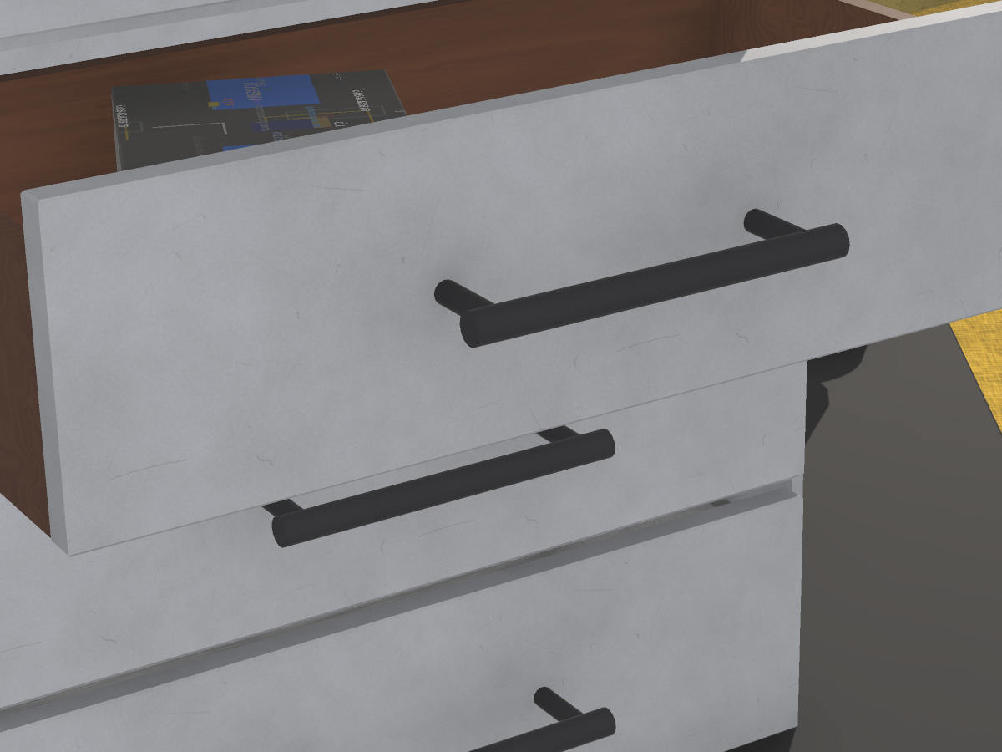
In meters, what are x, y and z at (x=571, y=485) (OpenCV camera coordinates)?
(0.026, 0.041, 1.019)

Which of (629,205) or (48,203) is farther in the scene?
(629,205)

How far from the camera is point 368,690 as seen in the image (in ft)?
3.274

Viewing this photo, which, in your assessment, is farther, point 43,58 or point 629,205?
point 43,58

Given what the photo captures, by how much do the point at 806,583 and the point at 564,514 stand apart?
0.271m

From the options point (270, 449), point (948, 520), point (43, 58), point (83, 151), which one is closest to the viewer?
point (270, 449)

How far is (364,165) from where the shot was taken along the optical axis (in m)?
0.774

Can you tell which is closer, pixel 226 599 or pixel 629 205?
pixel 629 205

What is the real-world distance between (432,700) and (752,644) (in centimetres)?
15.0

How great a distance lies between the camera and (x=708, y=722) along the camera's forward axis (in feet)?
3.595

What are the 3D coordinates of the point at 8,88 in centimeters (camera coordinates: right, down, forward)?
(-16.3, -9.5, 90.4)

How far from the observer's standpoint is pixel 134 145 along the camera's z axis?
33.40 inches

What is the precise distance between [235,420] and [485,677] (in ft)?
0.909

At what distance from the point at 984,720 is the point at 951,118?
1.130ft

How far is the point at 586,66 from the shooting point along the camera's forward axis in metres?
1.027

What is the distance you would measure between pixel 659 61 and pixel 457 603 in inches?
8.73

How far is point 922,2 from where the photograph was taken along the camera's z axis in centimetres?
499.5

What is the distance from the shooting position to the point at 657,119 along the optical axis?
82.4cm

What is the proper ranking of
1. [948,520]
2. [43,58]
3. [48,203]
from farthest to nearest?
[948,520] → [43,58] → [48,203]

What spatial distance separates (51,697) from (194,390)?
0.408 m

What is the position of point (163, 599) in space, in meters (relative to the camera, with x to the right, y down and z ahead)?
(-0.116, 0.077, 0.938)

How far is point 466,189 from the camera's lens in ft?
2.608

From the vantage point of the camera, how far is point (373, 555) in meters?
0.980
